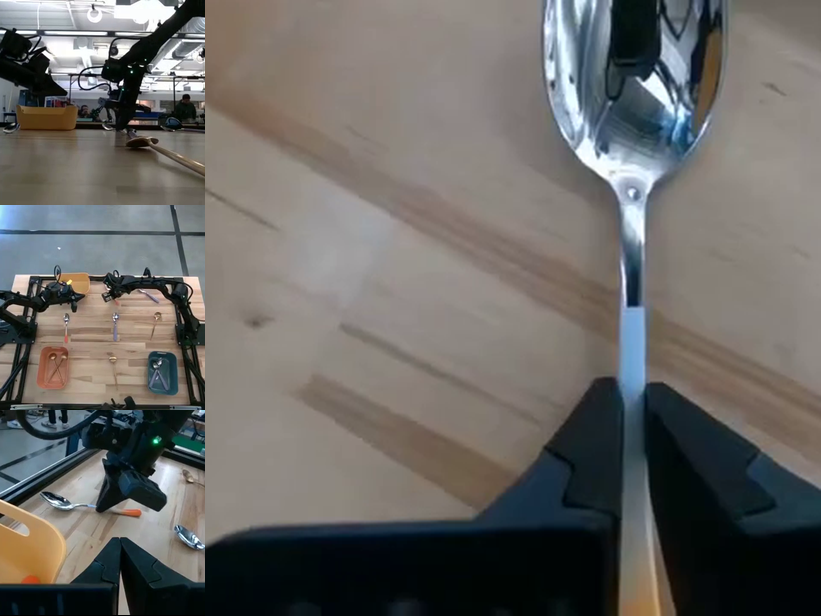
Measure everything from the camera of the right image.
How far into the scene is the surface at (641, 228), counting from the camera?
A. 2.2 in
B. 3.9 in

B

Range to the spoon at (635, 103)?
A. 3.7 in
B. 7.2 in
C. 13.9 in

A

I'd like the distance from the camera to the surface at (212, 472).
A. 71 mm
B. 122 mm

B

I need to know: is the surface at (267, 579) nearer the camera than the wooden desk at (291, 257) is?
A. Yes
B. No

A

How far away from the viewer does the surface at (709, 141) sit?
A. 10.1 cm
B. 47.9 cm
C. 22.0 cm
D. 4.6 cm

A

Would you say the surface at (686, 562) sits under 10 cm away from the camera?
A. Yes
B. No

A

